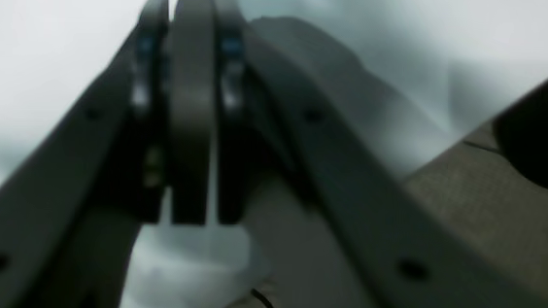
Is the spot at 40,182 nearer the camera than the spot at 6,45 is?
yes

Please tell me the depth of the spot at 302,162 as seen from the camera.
about 77 millimeters

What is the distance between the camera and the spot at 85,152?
about 74 millimeters

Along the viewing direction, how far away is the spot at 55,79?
about 159 millimeters

